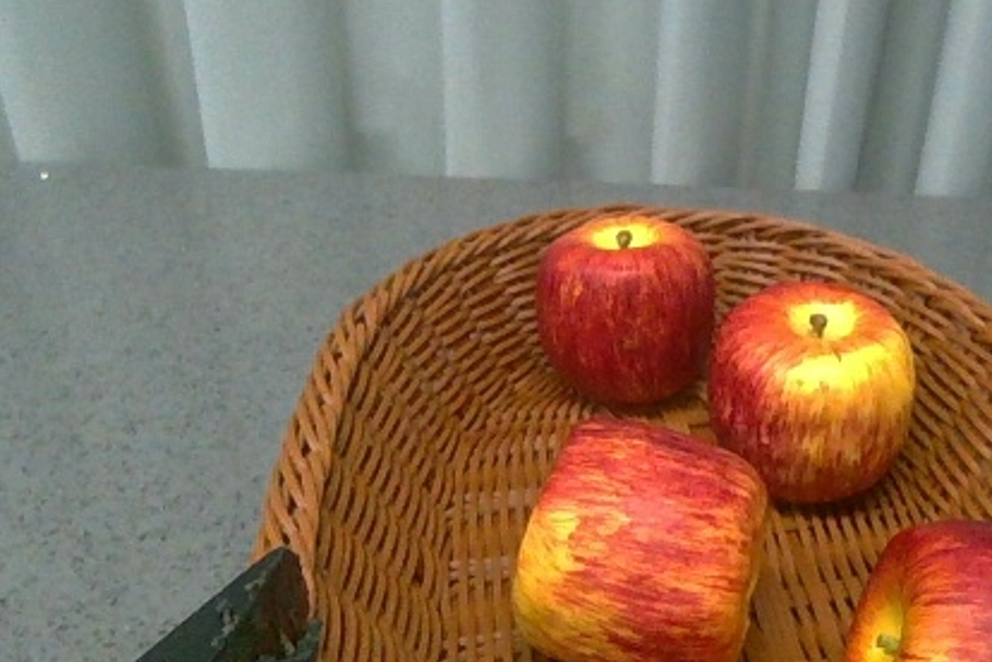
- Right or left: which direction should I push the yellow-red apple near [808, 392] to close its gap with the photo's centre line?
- left
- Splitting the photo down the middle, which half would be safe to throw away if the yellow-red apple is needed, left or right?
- left
